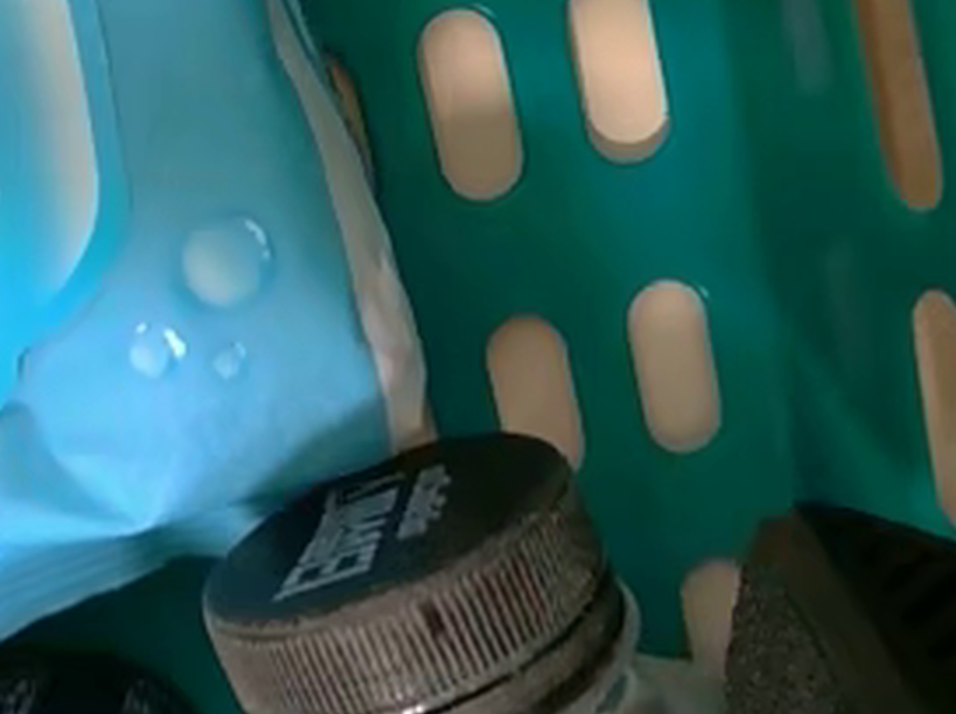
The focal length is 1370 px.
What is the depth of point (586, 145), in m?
0.165
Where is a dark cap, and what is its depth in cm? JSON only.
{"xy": [428, 600], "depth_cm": 12.3}
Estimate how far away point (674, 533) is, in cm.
17.9
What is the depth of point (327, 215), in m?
0.132
